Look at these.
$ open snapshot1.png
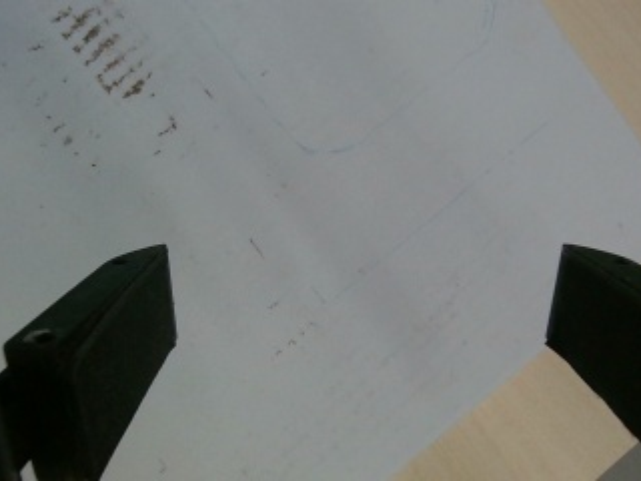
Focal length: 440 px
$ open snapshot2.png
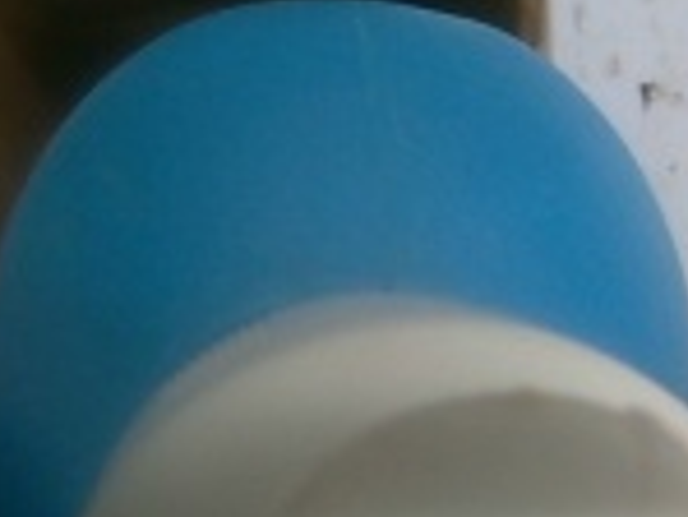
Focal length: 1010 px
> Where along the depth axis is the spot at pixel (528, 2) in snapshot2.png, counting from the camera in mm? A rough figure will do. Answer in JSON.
{"value_mm": 161}
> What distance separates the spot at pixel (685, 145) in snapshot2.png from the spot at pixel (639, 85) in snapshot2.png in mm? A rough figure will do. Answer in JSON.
{"value_mm": 24}
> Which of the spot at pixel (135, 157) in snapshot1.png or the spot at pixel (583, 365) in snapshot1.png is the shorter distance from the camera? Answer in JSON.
{"value": "spot at pixel (583, 365) in snapshot1.png"}
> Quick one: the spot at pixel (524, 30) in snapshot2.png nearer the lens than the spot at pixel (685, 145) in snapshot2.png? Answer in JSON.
{"value": true}
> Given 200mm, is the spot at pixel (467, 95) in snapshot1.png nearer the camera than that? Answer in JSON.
{"value": false}
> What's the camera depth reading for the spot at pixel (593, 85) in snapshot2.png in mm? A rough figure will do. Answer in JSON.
{"value_mm": 332}
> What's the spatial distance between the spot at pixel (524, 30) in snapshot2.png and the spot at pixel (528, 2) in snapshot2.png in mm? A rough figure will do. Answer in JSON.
{"value_mm": 4}
